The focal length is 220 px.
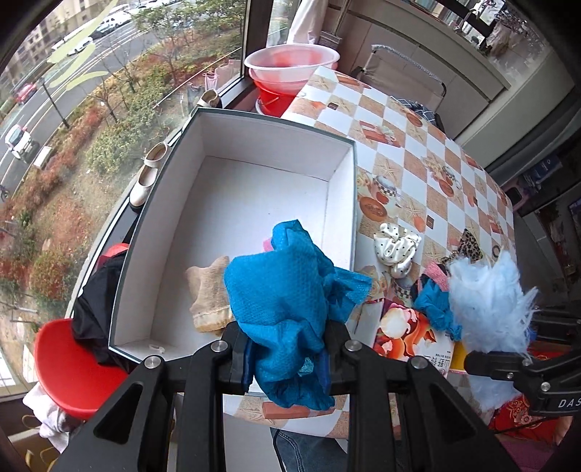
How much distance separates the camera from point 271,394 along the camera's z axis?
0.086 meters

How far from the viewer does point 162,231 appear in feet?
0.743

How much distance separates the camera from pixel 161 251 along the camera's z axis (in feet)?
0.770

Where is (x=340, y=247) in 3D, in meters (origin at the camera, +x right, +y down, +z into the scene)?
(0.059, -0.001, 0.232)

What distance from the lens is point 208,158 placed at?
12.25 inches

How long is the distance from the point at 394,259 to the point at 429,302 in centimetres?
8.1

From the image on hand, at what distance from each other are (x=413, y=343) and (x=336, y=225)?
174 mm

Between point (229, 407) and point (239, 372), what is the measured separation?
0.221m

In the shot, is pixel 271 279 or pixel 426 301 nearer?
pixel 271 279

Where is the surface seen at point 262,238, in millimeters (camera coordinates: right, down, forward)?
(-29, -12, 290)

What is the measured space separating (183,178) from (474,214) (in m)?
0.621

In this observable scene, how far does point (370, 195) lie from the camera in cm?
34.7

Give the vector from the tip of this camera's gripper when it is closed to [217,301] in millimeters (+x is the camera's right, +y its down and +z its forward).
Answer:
(-67, 18, 78)

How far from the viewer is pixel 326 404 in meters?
0.090

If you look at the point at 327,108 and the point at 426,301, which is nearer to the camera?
the point at 426,301

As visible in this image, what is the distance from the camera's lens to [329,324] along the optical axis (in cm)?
9.2

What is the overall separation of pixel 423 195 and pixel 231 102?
2.964 feet

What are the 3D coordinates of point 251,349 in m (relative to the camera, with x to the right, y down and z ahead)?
(-0.013, 0.040, 0.081)

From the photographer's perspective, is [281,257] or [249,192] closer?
[281,257]

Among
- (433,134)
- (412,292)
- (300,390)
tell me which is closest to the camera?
(300,390)

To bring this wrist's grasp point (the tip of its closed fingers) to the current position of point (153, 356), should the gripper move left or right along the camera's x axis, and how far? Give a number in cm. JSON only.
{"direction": "left", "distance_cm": 5.0}

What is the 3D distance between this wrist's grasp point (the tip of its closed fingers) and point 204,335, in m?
0.163

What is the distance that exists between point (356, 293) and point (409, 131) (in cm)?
51.9

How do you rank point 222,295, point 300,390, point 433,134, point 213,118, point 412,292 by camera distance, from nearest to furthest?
point 300,390 → point 222,295 → point 213,118 → point 412,292 → point 433,134

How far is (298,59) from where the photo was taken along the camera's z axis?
792mm

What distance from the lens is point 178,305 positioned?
245mm

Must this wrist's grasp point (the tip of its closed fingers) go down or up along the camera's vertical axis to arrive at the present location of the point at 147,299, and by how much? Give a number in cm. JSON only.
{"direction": "down", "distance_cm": 2.4}
